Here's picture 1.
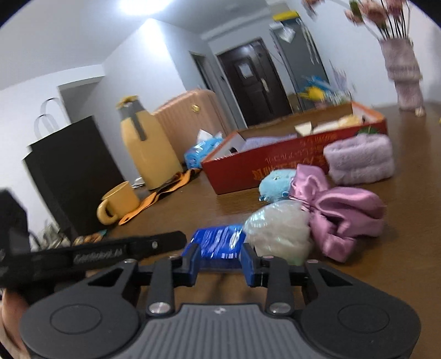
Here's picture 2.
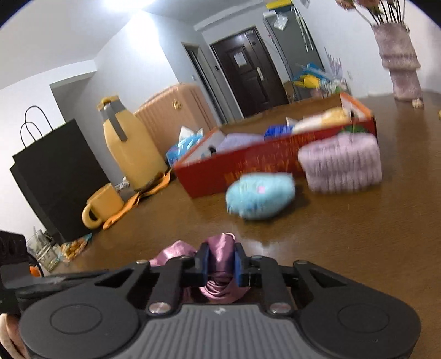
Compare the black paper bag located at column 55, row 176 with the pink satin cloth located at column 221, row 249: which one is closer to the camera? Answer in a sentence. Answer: The pink satin cloth sits closer.
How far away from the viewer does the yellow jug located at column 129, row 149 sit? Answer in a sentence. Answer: The depth is 554 mm.
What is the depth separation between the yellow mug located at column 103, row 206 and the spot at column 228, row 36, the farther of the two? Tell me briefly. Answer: 3047 mm.
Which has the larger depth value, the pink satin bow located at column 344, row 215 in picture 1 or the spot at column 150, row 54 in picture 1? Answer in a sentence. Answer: The spot at column 150, row 54 in picture 1 lies farther out.
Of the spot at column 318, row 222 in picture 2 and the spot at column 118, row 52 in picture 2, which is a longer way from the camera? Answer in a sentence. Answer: It's the spot at column 118, row 52 in picture 2.
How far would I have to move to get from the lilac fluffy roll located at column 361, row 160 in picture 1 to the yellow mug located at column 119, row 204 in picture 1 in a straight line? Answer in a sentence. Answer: My estimate is 548 mm.
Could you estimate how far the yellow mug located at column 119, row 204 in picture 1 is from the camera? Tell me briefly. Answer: Looks like 509 mm.
